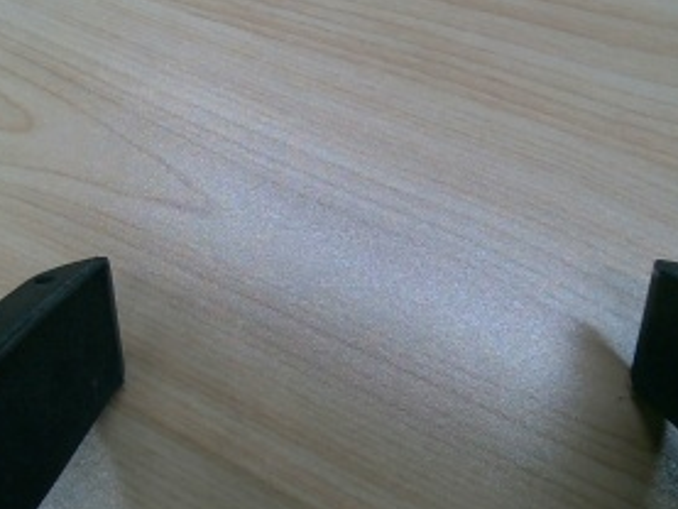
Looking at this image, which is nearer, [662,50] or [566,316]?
[566,316]

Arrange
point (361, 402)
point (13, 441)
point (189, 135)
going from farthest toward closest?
point (189, 135) → point (361, 402) → point (13, 441)

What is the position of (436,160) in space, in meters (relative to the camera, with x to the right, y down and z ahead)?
(0.025, -0.024, 0.134)

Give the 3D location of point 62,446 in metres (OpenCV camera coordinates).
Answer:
(-0.038, 0.027, 0.073)

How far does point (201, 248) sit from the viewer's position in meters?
0.13

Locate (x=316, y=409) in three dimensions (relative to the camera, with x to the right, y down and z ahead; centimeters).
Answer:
(-0.5, 3.2, 11.1)

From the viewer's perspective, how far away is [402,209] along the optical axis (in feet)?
0.42

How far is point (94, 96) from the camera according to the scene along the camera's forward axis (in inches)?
5.66

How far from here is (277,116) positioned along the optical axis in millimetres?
140

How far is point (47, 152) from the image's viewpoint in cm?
13.7

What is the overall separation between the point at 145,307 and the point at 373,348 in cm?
5.2

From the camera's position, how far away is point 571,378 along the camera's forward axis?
0.11 m

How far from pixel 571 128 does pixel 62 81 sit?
0.456ft

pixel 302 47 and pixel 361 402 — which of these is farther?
pixel 302 47

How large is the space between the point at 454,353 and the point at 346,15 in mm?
101

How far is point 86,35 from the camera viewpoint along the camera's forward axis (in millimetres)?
153

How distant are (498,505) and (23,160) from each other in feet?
0.46

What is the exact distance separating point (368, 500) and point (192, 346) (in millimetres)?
48

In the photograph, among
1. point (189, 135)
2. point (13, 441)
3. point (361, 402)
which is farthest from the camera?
point (189, 135)

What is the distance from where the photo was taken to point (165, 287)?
12.2cm

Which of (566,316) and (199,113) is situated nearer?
(566,316)

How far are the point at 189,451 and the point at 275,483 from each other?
0.02 m

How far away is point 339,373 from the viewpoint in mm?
114
